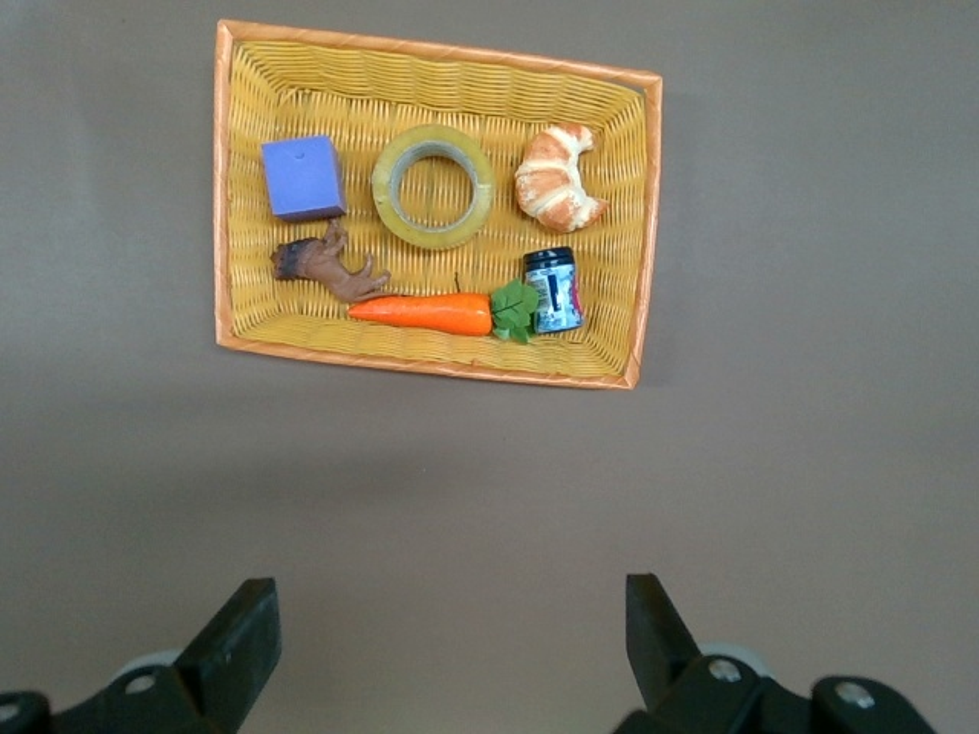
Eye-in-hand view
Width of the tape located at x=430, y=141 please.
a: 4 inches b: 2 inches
a
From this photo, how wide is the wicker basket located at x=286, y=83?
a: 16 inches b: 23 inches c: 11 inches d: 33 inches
a
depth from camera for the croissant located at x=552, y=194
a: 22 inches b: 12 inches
a
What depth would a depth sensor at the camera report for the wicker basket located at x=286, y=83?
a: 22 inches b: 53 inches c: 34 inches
a
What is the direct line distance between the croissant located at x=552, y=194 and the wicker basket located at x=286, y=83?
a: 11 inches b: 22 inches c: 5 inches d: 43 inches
a
